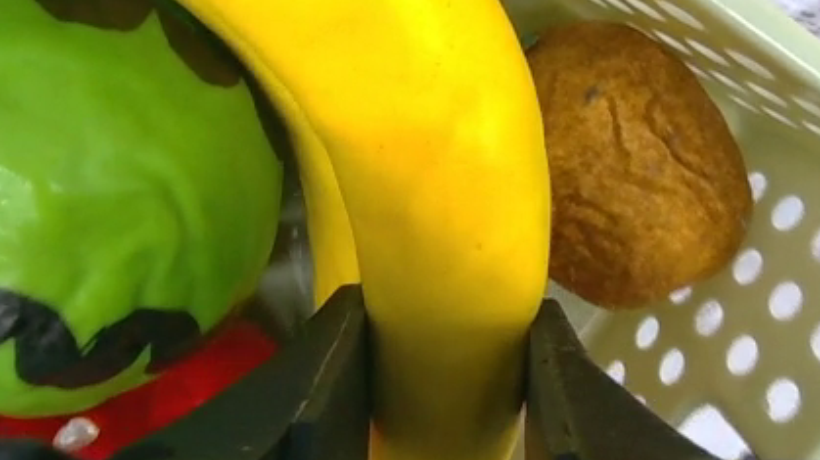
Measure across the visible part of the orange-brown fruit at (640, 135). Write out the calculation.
Real span ≈ 5.7 cm
Endpoints: (630, 29), (657, 297)
Span in pixels = √((657 - 630)² + (297 - 29)²) = 269 px
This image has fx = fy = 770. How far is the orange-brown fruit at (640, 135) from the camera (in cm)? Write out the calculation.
Depth = focal length × real span / span in pixels = 770 × 5.7 / 269 = 16.3 cm
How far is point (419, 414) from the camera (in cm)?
13.6
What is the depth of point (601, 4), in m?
0.162
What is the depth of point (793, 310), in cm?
15.5
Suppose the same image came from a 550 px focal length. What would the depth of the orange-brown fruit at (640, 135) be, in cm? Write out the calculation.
Depth = focal length × real span / span in pixels = 550 × 5.7 / 269 = 11.7 cm
